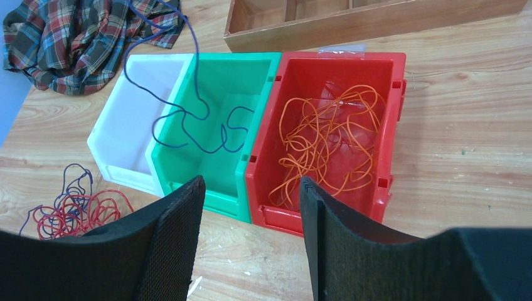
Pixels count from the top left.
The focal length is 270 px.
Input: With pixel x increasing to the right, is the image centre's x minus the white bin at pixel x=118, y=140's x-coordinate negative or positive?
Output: positive
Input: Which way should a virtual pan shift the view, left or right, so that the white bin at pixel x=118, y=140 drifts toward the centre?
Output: left
